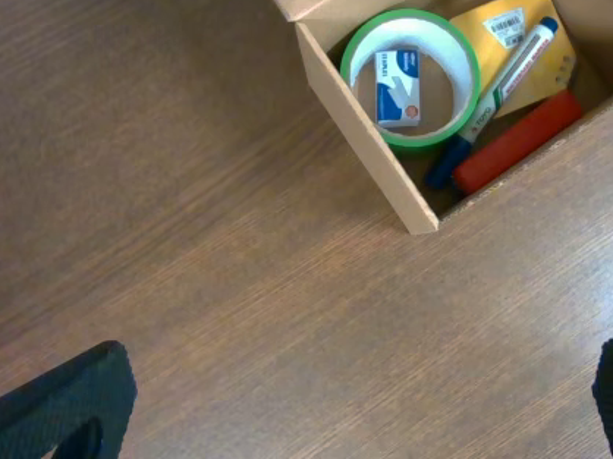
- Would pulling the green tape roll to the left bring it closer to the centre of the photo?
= yes
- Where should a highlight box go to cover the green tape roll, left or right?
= right
